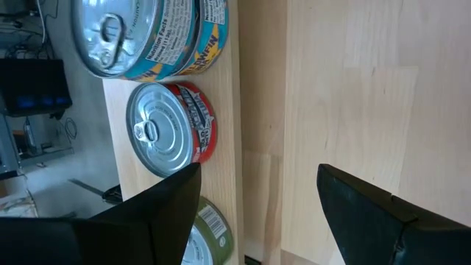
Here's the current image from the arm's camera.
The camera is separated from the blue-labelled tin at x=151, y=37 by 132 millimetres.
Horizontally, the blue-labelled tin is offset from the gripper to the left.
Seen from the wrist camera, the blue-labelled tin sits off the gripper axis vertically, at 61 millimetres up.
